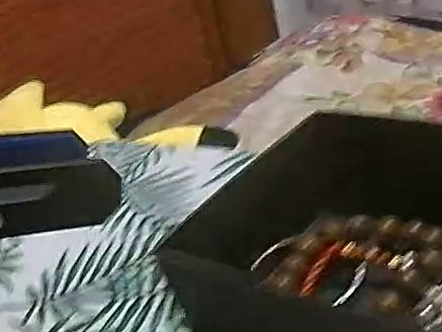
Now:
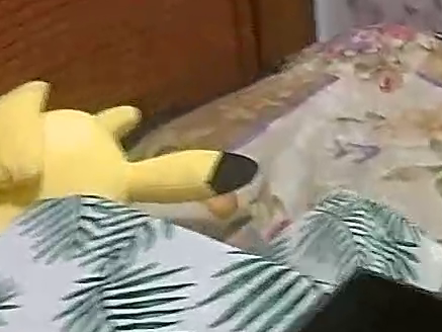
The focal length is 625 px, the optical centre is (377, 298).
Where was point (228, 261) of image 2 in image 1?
[224, 157]
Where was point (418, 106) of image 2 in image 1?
[378, 81]
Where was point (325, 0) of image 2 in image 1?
[283, 3]
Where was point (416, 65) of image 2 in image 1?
[372, 46]
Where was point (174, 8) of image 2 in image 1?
[145, 17]
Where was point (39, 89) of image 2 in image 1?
[37, 87]
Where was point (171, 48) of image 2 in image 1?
[146, 53]
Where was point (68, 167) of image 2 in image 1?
hidden
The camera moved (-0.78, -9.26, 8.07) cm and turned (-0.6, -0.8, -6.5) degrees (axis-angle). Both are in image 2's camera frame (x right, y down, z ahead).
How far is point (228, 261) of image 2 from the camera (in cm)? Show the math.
In image 1: (224, 157)
Lens distortion: too large to triangulate
Depth ~ 33.4 cm
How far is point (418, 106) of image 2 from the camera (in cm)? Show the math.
In image 1: (378, 81)
Lens distortion: too large to triangulate
Depth ~ 115.7 cm
